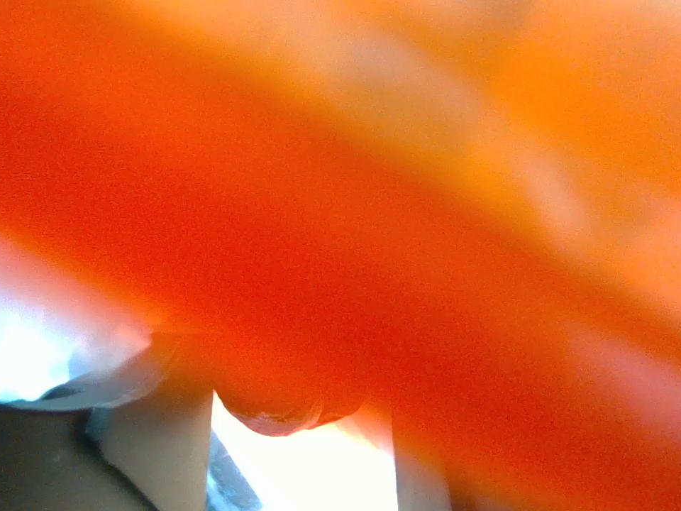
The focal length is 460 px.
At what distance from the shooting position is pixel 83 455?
0.041m

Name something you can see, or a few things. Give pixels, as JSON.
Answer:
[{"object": "blurred orange strip", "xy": [365, 213]}]

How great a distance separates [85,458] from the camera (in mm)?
42

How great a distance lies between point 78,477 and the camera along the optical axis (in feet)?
0.133

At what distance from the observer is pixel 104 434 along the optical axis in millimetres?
45

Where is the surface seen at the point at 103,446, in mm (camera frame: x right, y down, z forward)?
(-24, 20, 45)

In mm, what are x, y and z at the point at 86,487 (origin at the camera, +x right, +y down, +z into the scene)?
(-24, 22, 42)

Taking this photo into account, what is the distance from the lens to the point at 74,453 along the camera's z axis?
0.130ft

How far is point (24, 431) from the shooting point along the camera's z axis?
3.3cm

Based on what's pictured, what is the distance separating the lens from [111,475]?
0.156ft

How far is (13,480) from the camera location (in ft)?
0.103
